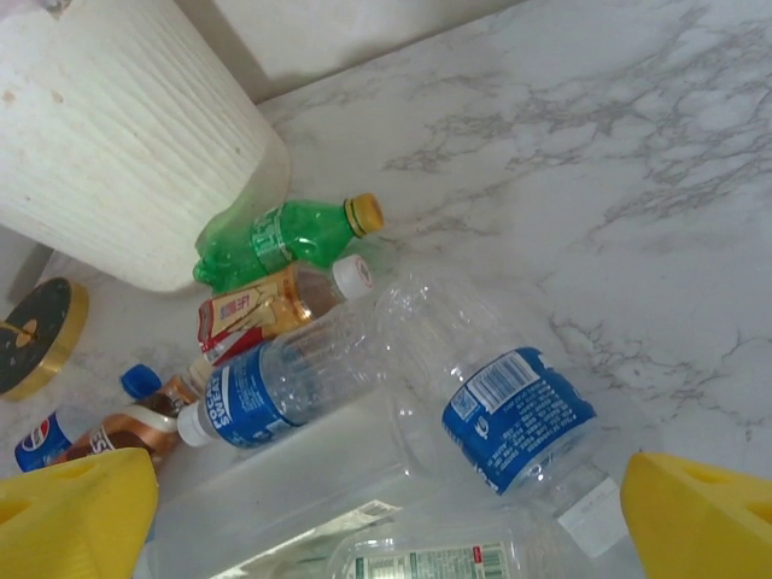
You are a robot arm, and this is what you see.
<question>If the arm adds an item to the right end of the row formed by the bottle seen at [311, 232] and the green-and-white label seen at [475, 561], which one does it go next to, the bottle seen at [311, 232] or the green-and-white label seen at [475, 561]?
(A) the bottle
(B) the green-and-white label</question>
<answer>(B)</answer>
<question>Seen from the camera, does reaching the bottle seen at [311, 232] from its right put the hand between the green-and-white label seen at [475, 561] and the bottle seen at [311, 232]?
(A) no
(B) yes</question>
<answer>(B)</answer>
